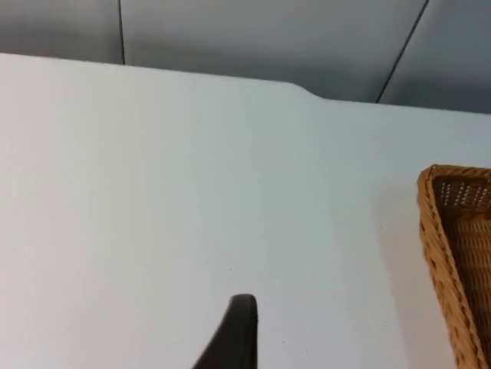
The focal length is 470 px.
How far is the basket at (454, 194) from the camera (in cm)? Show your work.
Actual size ≈ 20.2 cm
Edge pixels: (454, 166), (454, 351)
Apparent size = 351 - 166 = 185 px
Distance from the camera = focal length · actual size / apparent size = 470 · 20.2 / 185 = 51.3 cm
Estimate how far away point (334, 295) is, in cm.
48.7
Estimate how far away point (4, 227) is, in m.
0.47
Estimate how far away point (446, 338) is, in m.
0.48
